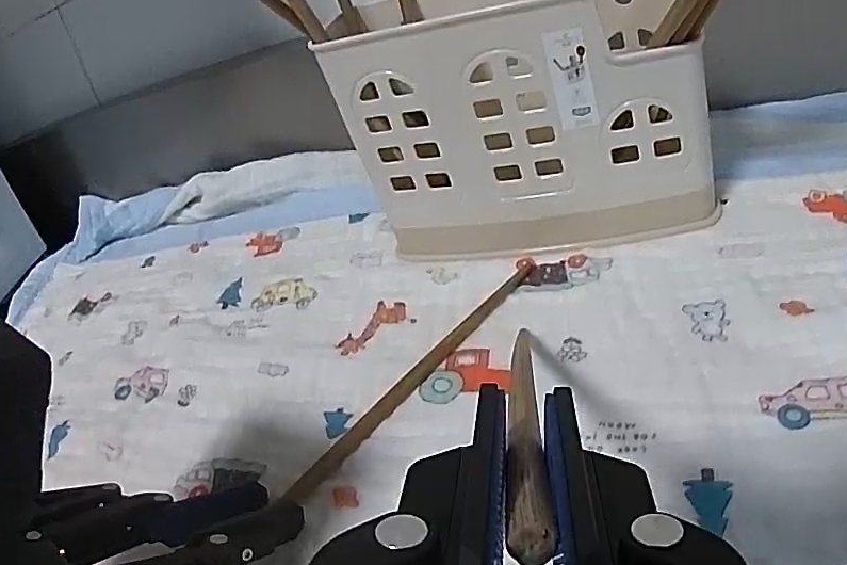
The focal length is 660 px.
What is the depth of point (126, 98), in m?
0.500
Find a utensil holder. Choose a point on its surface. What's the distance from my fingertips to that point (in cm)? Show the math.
Where the fingertips would meet: at (521, 422), depth ≈ 12.9 cm
Utensil holder: at (515, 119), depth ≈ 32.2 cm
Ahead = object depth − fingertip depth = 32.2 − 12.9 = 19.3 cm
Right of the fingertips ≈ -0.1 cm
Down from the fingertips ≈ -9.7 cm
Total distance = √(ahead² + right² + down²) = √(19.3² + (-0.1)² + (-9.7)²) = 21.6 cm
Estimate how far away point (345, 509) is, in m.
0.255
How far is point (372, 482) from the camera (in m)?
0.265
